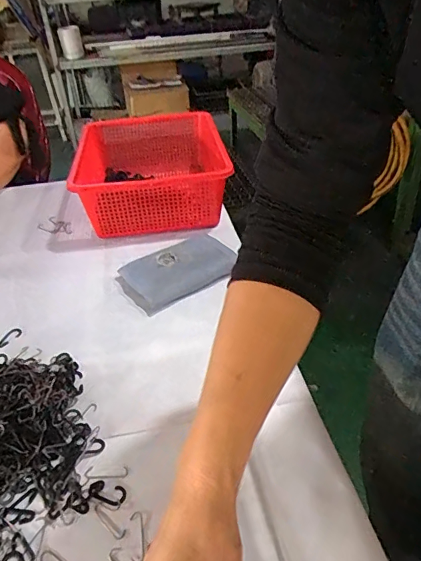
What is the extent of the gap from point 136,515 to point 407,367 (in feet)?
1.06

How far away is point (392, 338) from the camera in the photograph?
0.53 m

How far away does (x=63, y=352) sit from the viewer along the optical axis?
571mm

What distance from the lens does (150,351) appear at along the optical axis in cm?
57.9

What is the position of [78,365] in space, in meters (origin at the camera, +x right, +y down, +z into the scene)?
(-0.162, 0.104, 0.554)

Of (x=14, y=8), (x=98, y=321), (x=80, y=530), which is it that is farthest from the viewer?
(x=14, y=8)

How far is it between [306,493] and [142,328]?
30.0 centimetres

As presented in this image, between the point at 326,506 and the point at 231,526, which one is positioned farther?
the point at 326,506

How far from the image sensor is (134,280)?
654 mm

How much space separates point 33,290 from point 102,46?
2287 mm

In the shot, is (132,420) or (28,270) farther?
(28,270)

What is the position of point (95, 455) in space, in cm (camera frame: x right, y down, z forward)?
(-11.6, 17.7, 45.6)

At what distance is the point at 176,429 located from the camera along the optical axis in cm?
47.3

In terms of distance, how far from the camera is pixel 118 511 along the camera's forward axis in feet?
1.35

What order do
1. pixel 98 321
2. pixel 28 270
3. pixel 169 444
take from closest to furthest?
pixel 169 444 < pixel 98 321 < pixel 28 270

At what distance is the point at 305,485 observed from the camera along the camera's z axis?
16.49 inches

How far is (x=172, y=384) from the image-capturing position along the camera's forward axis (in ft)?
1.73

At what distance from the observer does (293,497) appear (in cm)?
40.9

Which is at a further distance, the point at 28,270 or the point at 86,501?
the point at 28,270

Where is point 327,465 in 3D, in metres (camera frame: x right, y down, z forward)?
(0.114, 0.180, 0.438)

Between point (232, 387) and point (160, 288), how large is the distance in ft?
1.17

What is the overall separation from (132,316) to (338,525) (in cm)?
36.9

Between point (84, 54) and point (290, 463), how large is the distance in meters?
2.66
